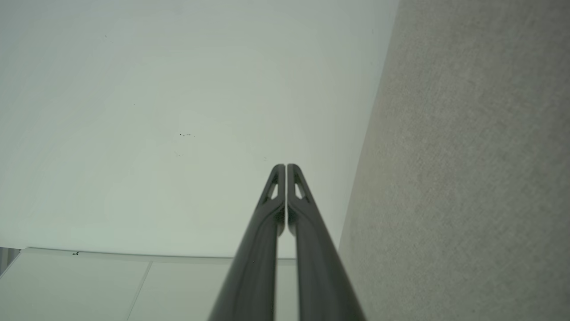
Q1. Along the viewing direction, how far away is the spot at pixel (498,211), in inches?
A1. approx. 5.6 in

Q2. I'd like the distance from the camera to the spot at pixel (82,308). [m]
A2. approx. 0.692 m

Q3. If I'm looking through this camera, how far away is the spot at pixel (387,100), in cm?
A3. approx. 31.0 cm

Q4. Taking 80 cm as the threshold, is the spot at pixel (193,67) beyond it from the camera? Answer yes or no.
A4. no

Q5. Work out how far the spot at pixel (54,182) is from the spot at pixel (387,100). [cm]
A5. approx. 117.7 cm

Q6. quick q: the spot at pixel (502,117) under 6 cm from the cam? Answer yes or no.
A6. no

